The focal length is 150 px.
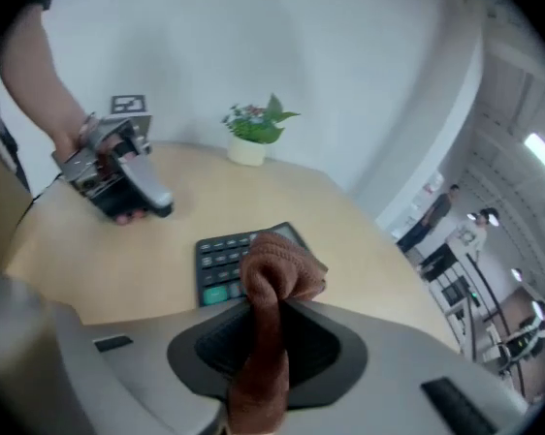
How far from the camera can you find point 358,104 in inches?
22.38

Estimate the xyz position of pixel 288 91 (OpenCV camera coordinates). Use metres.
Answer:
(0.061, -0.489, 0.462)

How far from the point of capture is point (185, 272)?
0.518 ft

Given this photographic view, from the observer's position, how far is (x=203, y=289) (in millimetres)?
139

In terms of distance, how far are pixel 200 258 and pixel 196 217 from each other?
93 mm

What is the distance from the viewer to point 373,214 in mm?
1005

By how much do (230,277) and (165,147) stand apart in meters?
0.473

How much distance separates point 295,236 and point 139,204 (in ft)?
0.749

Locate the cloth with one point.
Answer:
[276,265]

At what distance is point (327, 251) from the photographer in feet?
0.956

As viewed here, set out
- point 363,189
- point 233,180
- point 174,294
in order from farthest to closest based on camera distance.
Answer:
1. point 363,189
2. point 233,180
3. point 174,294

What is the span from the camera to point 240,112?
37.5cm

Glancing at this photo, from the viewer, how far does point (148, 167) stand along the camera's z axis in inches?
5.61

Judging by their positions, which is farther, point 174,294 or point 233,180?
point 233,180

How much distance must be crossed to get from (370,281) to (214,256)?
315mm

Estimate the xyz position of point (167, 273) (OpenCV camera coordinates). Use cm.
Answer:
(-12.7, 6.7, 14.6)

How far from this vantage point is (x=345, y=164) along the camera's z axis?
2.743ft
